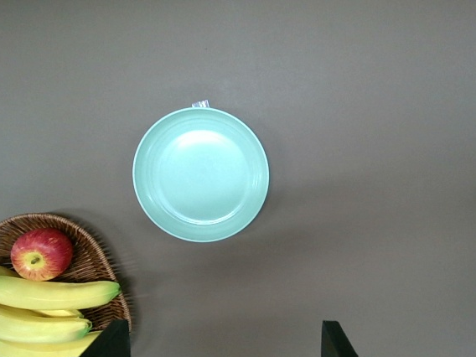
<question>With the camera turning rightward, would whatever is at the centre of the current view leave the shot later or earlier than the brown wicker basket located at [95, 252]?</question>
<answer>later</answer>
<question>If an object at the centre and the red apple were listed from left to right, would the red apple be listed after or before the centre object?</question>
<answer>before</answer>
